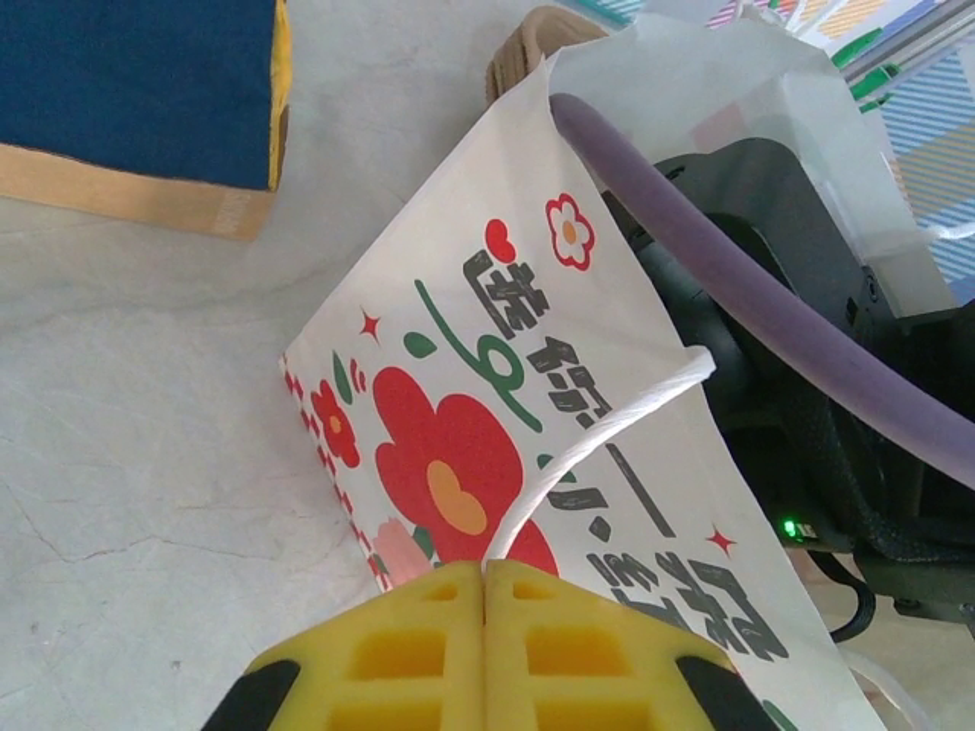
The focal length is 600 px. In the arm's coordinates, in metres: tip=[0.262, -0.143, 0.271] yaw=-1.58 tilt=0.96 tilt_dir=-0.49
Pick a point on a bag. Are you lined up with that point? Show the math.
Bag: pixel (498, 319)
Spot straight below the gripper: (198, 593)
Error right in the image ~ 0.025 m
Error up in the image ~ 0.065 m
Image right, in the arm's axes = (cos(yaw), sin(yaw)) = (cos(-1.58), sin(-1.58)) = (-0.009, -1.000)
Image up, in the arm's axes = (-sin(yaw), cos(yaw)) = (1.000, -0.009)
Move = error right * image right + error up * image up = 0.025 * (-0.009, -1.000) + 0.065 * (1.000, -0.009) = (0.065, -0.026) m
Goal = tip + move = (0.262, -0.143) + (0.065, -0.026) = (0.327, -0.169) m
Distance to move = sqrt(0.065**2 + (-0.026)**2) = 0.070 m
Lined up (within 0.02 m)? 0.070 >= 0.02, so no
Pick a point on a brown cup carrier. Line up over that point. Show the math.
Brown cup carrier: pixel (550, 29)
Spot straight below the gripper: (198, 593)
Error right in the image ~ 0.158 m
Error up in the image ~ 0.369 m
Image right, in the arm's axes = (cos(yaw), sin(yaw)) = (cos(-1.58), sin(-1.58)) = (-0.009, -1.000)
Image up, in the arm's axes = (-sin(yaw), cos(yaw)) = (1.000, -0.009)
Move = error right * image right + error up * image up = 0.158 * (-0.009, -1.000) + 0.369 * (1.000, -0.009) = (0.368, -0.161) m
Goal = tip + move = (0.262, -0.143) + (0.368, -0.161) = (0.630, -0.304) m
Distance to move = sqrt(0.368**2 + (-0.161)**2) = 0.402 m
Lined up to begin with (within 0.02 m)? 0.402 >= 0.02, so no
